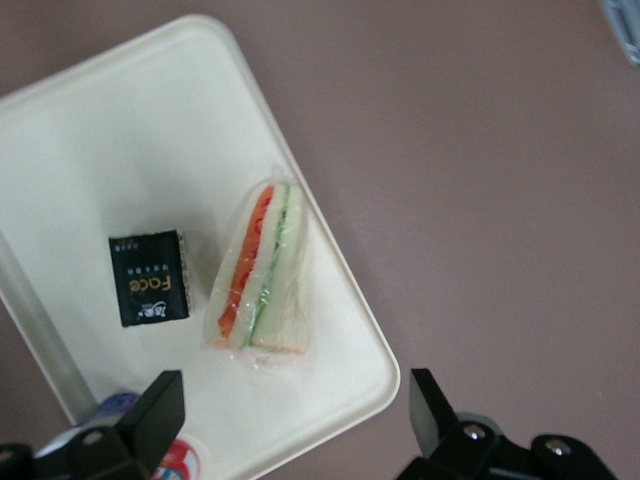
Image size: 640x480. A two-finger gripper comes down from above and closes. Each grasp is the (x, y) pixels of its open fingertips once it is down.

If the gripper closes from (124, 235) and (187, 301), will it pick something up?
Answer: No

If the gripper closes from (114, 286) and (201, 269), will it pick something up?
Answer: Yes

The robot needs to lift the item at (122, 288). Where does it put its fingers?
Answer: [[111, 282], [202, 269]]

